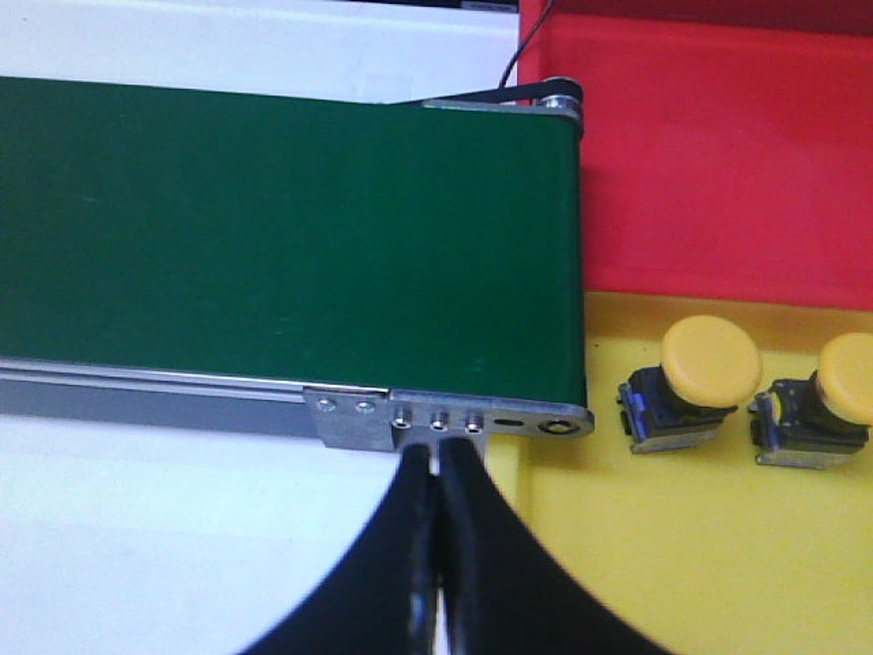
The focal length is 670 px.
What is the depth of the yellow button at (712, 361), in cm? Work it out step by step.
Physical size: about 3.7 cm
Endpoints: (662, 361), (760, 361)
Apparent size = 760 - 662 = 98 px
Distance = focal length * physical size / apparent size = 670 * 3.7 / 98 = 25.3 cm
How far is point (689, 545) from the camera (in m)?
0.299
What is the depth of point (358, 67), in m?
0.444
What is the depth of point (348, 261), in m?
0.290
